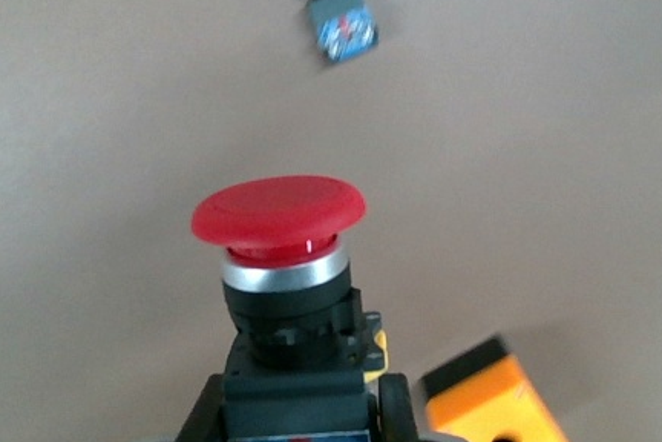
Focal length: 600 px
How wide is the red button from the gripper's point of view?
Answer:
Approximately 4.0 centimetres
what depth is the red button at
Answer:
Approximately 12.9 centimetres
